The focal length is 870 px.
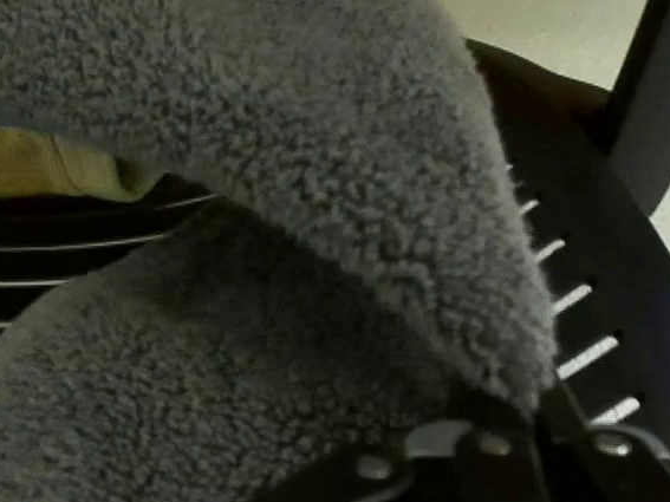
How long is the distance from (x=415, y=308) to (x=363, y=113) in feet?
0.12

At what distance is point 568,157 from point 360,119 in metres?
0.27

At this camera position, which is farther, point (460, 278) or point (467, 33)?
point (467, 33)

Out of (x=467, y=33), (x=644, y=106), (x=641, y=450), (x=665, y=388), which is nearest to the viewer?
(x=641, y=450)

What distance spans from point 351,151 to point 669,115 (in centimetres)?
30.7

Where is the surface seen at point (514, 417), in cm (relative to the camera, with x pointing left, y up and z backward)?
(-2.9, -2.7, -13.9)

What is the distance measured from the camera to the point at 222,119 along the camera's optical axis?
0.15 m

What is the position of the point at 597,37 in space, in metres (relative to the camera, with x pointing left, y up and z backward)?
(-0.245, 0.199, -0.819)

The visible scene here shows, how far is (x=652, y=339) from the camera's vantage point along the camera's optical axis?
0.33m

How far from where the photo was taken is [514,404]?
0.14 meters

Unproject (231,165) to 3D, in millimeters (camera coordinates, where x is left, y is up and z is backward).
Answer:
(18, 15, -154)

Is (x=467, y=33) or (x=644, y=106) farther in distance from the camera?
(x=467, y=33)

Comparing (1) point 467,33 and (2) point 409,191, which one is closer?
(2) point 409,191

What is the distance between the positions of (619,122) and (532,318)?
0.29 metres

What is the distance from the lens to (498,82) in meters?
0.47

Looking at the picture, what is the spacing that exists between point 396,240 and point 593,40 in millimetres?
734

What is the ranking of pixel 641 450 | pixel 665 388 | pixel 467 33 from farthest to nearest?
pixel 467 33 → pixel 665 388 → pixel 641 450

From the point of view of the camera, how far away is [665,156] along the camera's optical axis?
16.65 inches

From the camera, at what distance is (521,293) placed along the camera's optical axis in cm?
14.5

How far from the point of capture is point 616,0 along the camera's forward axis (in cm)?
86.7

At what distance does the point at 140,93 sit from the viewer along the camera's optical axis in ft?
0.53

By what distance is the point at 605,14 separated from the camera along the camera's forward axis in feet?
2.79

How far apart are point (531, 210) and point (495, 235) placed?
0.25m
